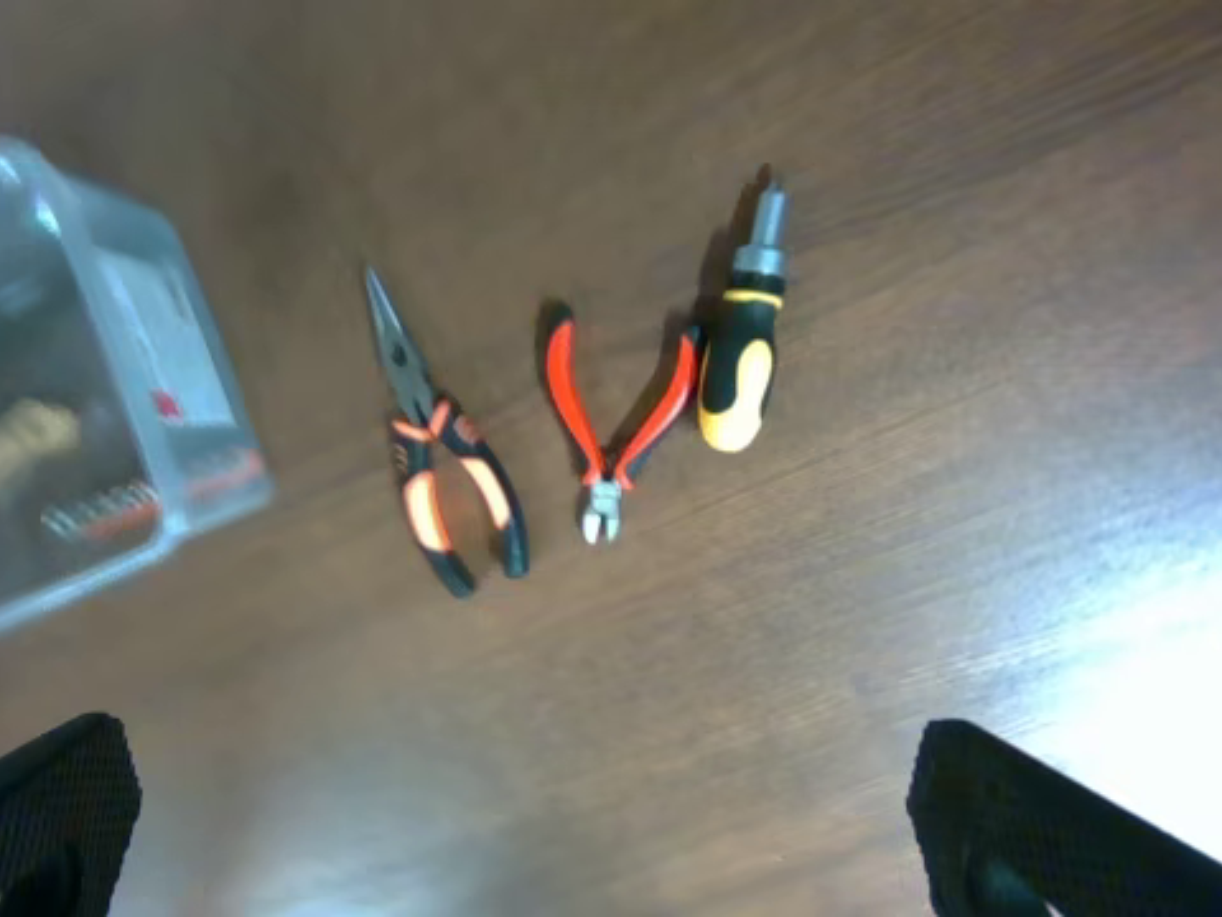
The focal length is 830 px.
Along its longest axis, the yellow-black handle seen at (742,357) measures 73 millimetres.
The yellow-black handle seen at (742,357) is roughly 28 millimetres across.
